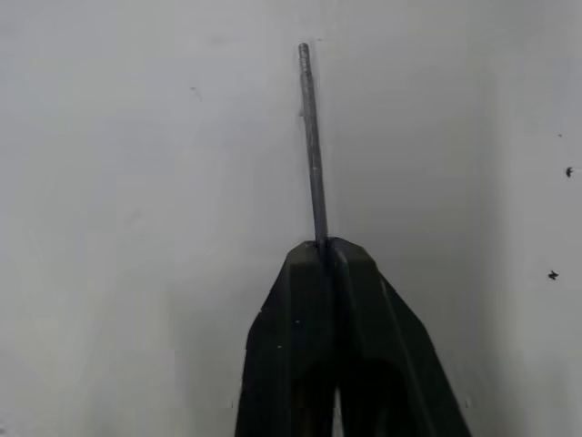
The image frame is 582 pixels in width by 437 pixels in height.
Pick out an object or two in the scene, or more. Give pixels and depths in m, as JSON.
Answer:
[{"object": "rod", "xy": [311, 137], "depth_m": 0.101}]

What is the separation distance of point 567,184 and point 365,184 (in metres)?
0.062

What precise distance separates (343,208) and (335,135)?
0.021 meters

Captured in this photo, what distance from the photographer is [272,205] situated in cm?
10.3

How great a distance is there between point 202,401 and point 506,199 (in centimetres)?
11.1

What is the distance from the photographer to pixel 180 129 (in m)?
0.101

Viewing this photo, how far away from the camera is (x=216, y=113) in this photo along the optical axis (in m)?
0.100

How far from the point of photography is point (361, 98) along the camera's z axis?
100 mm

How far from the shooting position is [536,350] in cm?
11.0

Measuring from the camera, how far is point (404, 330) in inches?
2.54

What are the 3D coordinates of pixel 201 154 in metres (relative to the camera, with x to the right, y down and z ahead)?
(-0.025, -0.019, 0.101)

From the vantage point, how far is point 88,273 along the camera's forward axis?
10.5 cm

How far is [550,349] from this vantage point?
111mm

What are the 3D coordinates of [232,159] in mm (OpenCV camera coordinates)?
(-16, -18, 102)

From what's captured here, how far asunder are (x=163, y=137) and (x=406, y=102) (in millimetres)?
70
